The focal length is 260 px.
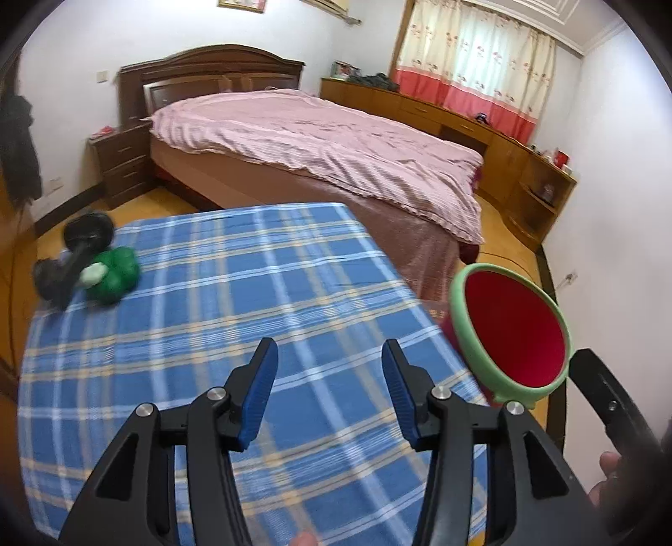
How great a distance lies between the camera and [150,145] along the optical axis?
48.90 inches

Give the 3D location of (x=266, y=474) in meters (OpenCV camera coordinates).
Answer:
(-0.054, 0.160, 0.160)

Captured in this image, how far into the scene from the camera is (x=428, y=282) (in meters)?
0.786

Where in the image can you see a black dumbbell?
(75, 256)

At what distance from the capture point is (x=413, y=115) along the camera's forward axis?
8.121 ft

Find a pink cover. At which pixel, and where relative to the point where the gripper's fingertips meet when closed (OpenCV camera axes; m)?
[328,147], offset (-0.018, -0.545, 0.786)

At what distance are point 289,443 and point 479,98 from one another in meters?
3.490

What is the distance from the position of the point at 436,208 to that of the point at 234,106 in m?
1.654

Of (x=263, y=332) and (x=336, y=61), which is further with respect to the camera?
(x=336, y=61)

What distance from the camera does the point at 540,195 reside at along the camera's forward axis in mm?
1725

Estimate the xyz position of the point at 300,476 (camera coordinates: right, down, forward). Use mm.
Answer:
(-27, 162, 164)

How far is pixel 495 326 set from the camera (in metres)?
0.447

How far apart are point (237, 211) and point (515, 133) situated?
328.0 cm

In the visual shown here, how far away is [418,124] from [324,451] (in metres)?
3.187

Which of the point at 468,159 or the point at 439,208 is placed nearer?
the point at 439,208

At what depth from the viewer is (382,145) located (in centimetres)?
114.6

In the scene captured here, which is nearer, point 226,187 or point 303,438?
point 303,438

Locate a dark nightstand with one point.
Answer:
[119,164]

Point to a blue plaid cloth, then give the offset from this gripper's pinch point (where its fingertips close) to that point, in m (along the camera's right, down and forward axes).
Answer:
(235, 294), offset (-0.115, -0.016, 0.160)

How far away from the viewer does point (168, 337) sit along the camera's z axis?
0.230 meters

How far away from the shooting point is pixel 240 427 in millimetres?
66
